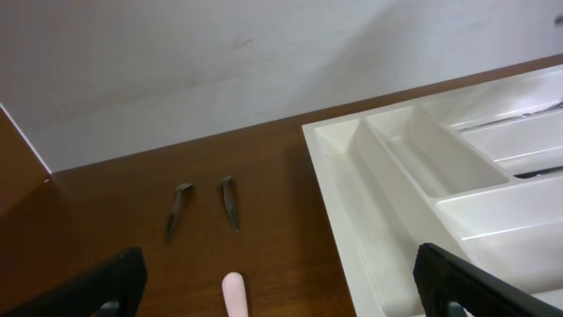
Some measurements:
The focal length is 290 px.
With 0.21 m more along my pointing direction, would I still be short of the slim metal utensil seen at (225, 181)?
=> yes
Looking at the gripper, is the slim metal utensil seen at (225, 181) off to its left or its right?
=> left
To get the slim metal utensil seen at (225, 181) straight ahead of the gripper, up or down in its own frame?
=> down
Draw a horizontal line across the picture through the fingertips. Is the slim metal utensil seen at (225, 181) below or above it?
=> above
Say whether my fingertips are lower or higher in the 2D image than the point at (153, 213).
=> lower
